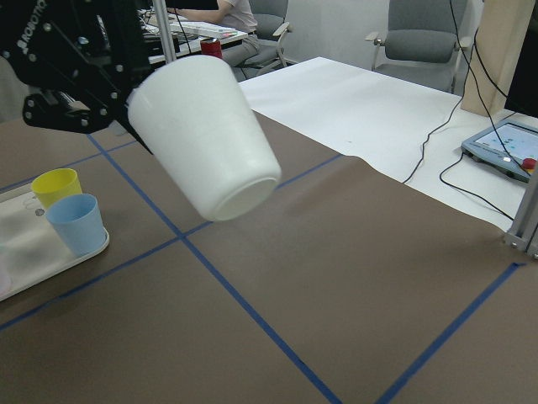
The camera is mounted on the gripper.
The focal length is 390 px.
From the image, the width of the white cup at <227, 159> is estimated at 8 cm.
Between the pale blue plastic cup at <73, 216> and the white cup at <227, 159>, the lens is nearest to the white cup.
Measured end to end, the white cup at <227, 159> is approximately 12 cm.
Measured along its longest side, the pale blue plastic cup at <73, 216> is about 10 cm.
